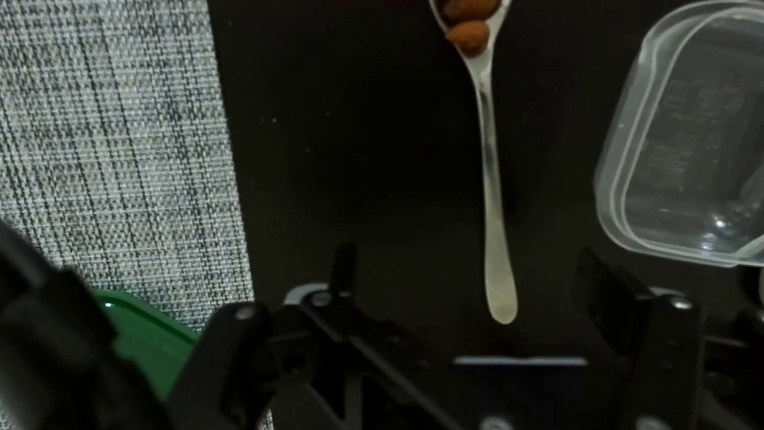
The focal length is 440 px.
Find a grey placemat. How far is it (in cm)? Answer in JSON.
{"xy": [119, 150], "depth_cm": 17.1}
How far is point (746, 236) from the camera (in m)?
0.178
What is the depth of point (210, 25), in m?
0.159
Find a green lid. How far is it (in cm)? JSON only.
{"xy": [150, 340], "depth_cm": 19.1}
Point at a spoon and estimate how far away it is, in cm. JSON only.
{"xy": [492, 179], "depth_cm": 18.6}
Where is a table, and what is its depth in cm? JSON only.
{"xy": [358, 150], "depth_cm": 17.8}
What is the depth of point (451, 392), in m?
0.077
